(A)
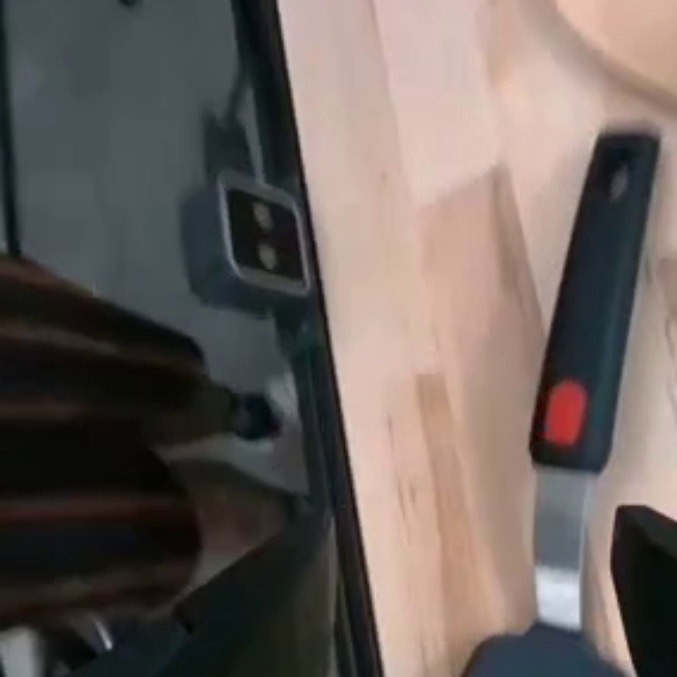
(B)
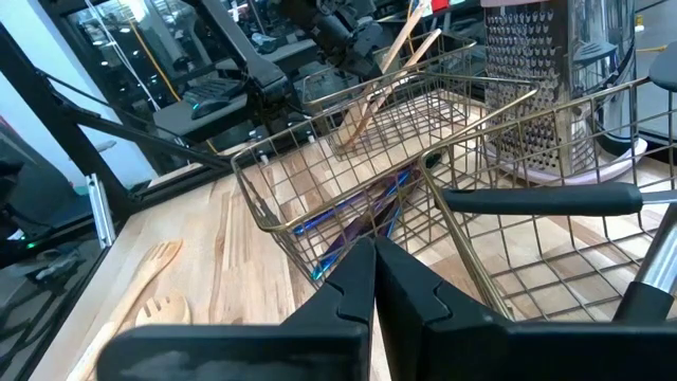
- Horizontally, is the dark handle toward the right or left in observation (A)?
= right
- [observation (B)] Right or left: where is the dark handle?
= right
